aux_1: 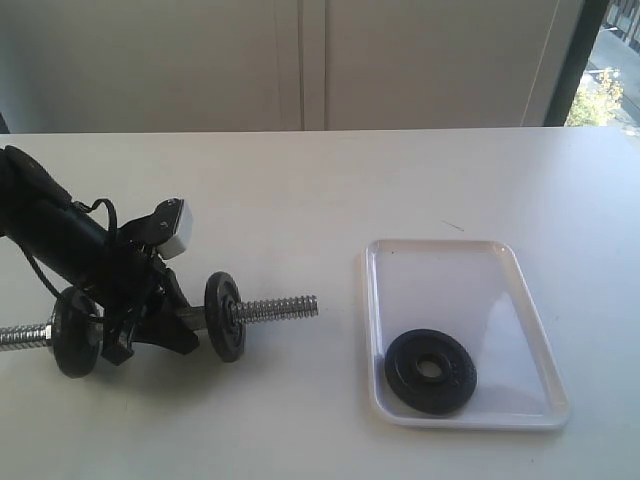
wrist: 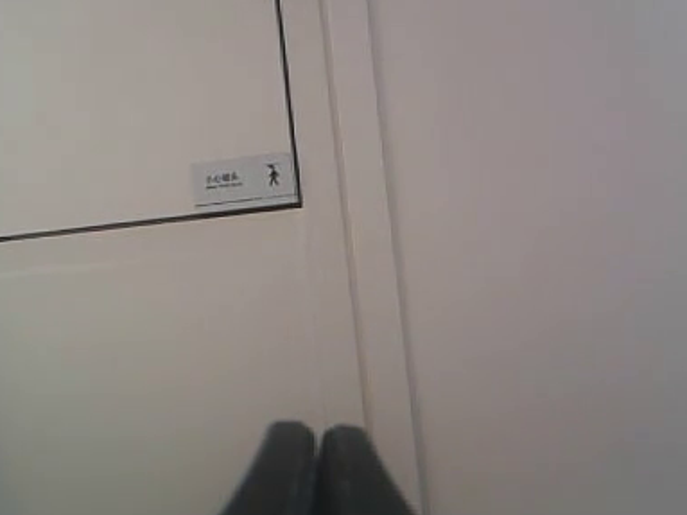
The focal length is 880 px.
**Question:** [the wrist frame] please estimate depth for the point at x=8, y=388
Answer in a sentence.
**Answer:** The distance from the camera to the point at x=8, y=388 comes out to 120.0 cm.

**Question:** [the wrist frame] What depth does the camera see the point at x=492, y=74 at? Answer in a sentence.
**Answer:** Looking through the camera, the point at x=492, y=74 is about 100.3 cm away.

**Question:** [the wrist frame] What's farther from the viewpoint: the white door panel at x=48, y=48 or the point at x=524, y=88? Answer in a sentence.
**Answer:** Comparing how far the white door panel at x=48, y=48 and the point at x=524, y=88 are from the camera, the farther is the white door panel at x=48, y=48.

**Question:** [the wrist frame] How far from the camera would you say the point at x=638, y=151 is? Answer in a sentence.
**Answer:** The point at x=638, y=151 lies at roughly 96.8 cm from the camera.

